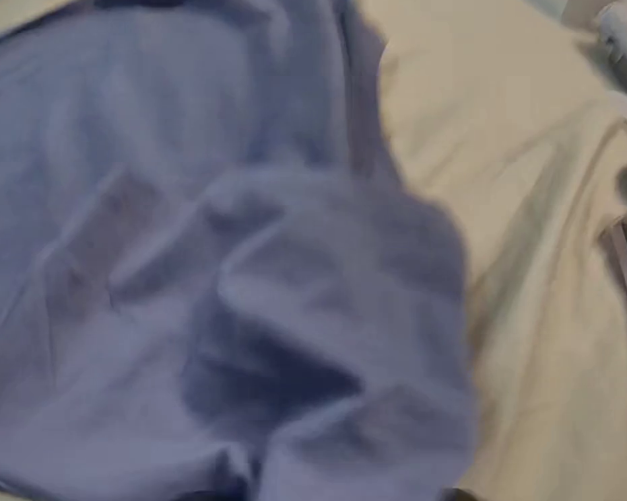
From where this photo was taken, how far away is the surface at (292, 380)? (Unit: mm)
Approx. 114 millimeters.

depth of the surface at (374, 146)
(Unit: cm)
Approx. 19.1 centimeters.

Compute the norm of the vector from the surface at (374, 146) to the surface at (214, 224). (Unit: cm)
Approx. 9.1 centimeters.

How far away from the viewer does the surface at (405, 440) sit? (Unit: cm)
Approx. 10.1 centimeters.

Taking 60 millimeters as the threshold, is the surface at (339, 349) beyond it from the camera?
Yes.

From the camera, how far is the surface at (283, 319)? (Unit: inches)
Approx. 4.6 inches.

